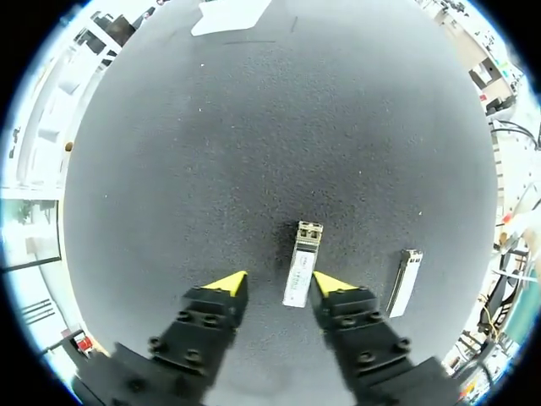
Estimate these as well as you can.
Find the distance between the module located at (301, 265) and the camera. ~10.5cm.
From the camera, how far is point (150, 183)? ~11.8cm.
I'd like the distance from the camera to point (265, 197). ~11.5cm.
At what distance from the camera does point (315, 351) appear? ~11.1cm.
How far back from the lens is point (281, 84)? ~11.5cm.
